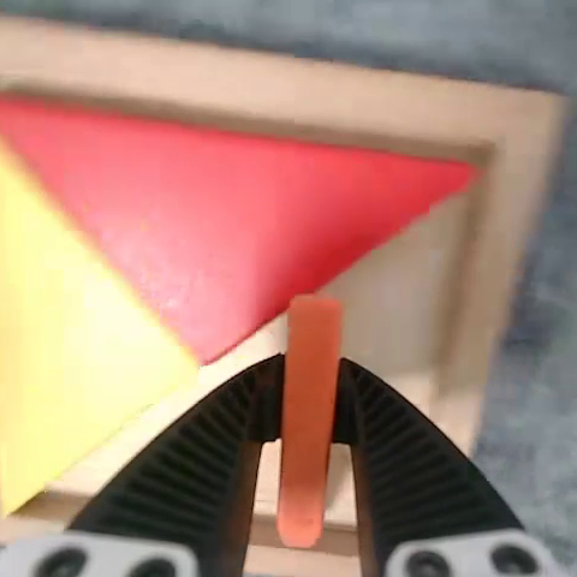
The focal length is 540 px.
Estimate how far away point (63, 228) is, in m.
0.12
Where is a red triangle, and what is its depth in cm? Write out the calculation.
Position in the image: (221, 225)
Endpoints: (194, 351), (227, 132)
Apparent size = sqrt((227 - 194)^2 + (351 - 132)^2) = 221 px
Physical size: about 5.0 cm
Distance = focal length * physical size / apparent size = 540 * 5.0 / 221 = 12.2 cm
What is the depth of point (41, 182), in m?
0.12
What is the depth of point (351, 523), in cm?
14.2
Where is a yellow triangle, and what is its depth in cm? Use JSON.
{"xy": [77, 355], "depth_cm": 12.8}
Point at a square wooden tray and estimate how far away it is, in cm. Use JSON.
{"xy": [451, 267], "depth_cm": 12.0}
